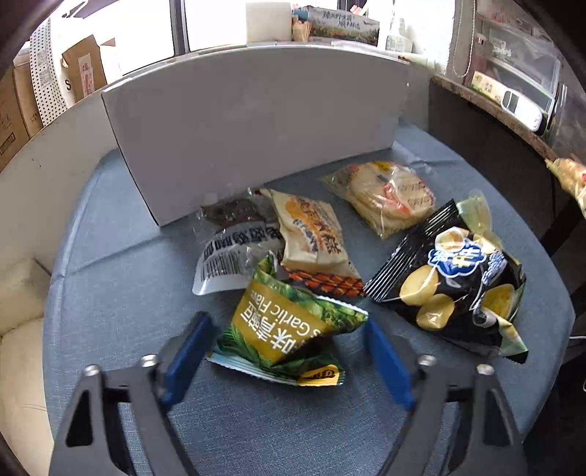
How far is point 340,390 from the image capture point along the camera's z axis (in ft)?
0.33

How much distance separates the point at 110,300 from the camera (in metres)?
0.12

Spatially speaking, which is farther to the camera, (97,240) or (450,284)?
(97,240)

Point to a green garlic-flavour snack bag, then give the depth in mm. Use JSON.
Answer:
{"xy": [282, 329], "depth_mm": 88}

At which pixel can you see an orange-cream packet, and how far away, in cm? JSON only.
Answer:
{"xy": [311, 237], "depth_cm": 12.1}

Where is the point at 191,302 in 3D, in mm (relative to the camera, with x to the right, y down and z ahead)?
(-61, 31, 128)

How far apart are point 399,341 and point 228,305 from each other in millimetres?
95

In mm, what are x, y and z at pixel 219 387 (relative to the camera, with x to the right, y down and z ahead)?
(-37, 70, 99)

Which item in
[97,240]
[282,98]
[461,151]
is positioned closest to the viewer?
[282,98]

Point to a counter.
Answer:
(493, 107)

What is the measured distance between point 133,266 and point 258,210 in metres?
0.11

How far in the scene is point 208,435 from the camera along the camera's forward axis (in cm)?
8.2

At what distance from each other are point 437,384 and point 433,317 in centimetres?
6.3

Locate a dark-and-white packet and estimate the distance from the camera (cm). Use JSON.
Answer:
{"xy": [230, 252], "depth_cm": 13.1}

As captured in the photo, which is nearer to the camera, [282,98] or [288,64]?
[288,64]

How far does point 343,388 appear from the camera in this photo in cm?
10.0

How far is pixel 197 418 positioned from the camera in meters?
0.09

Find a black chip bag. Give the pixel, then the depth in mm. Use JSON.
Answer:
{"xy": [458, 278], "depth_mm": 100}

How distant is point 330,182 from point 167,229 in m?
0.15

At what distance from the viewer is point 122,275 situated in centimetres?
13.8

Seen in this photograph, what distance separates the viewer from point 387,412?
0.09 meters

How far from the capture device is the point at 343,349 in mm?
112
